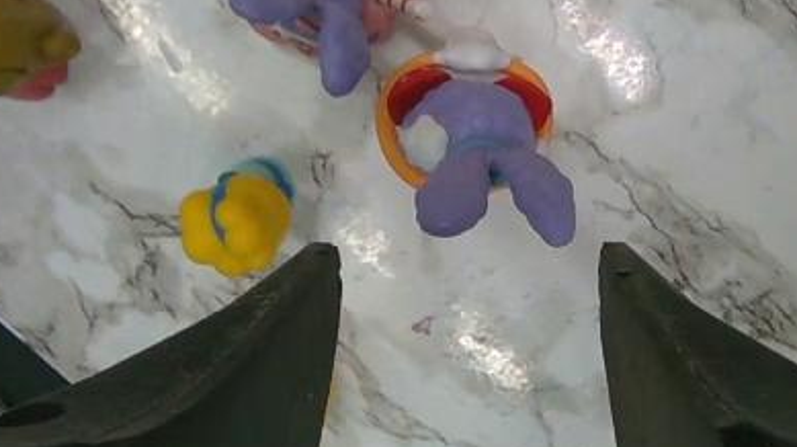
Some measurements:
Ignoring sideways offset, the purple long-eared bunny figurine at [468, 132] is ahead of the fingertips along the gripper's axis by 57 mm.
